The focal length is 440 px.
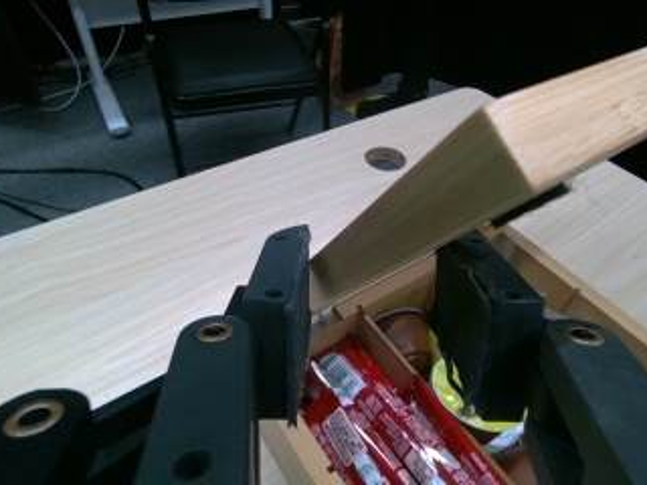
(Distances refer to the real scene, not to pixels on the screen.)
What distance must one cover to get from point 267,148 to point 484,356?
159.9cm

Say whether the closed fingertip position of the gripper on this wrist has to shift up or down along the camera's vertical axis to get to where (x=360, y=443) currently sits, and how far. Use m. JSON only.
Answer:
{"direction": "down", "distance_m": 0.091}

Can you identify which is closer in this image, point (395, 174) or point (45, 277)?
point (45, 277)

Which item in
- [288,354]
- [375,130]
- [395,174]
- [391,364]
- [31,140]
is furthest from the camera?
[31,140]

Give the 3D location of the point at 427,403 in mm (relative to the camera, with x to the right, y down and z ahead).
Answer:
(56, 86, 233)

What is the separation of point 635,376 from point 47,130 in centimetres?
190.9

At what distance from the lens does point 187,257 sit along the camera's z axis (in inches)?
15.66

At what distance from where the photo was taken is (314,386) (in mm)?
258

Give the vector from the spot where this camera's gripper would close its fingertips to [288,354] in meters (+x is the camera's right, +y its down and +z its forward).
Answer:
(-0.019, 0.012, -0.036)

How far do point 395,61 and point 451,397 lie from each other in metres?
1.854

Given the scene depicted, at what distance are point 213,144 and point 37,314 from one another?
1340mm

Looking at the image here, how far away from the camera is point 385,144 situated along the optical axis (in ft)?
1.784

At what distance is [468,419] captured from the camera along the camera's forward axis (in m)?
0.225

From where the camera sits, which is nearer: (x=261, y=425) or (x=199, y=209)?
(x=261, y=425)

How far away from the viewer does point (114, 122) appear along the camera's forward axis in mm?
1600

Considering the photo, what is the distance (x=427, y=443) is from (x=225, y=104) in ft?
3.418

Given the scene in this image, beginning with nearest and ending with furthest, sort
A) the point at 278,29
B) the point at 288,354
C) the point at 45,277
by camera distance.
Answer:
1. the point at 288,354
2. the point at 45,277
3. the point at 278,29

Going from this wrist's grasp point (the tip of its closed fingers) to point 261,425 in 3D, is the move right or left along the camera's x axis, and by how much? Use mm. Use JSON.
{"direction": "left", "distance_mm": 51}

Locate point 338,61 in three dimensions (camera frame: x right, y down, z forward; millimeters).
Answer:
(58, -674, 1630)

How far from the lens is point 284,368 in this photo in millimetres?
78

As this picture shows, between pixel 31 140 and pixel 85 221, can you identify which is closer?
pixel 85 221

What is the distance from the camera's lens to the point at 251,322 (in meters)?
0.075

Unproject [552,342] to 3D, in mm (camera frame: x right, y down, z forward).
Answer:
(35, 15, 66)

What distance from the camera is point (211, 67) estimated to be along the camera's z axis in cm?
112.0

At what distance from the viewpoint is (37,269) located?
1.246 feet

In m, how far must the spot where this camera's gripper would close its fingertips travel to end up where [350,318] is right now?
0.166
